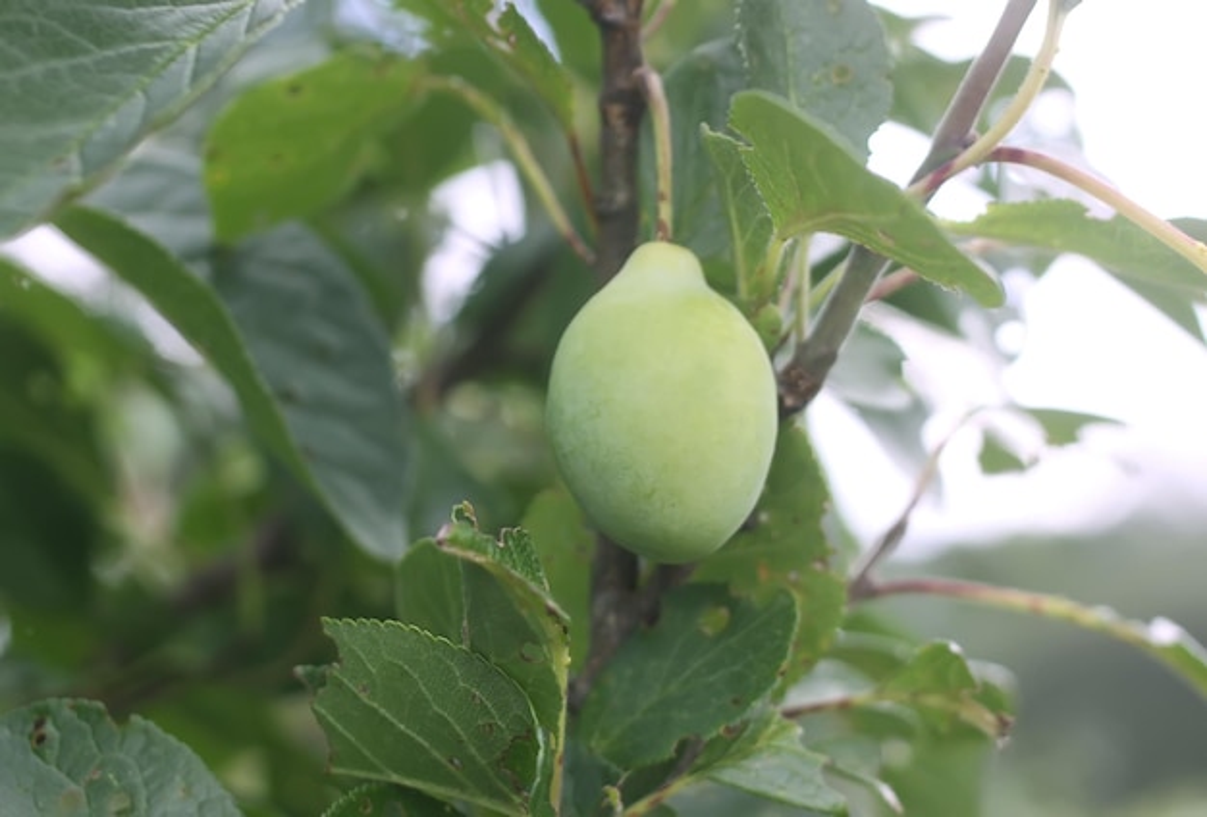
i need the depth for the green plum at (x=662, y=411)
Roughly 24 cm from the viewpoint.
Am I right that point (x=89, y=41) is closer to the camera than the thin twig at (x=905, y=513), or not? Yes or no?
Yes
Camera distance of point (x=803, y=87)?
Its depth is about 26 cm.
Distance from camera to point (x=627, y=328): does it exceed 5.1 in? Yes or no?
Yes
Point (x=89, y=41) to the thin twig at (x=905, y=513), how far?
Somewhere around 13 cm.
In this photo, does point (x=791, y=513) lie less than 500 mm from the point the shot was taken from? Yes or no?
Yes
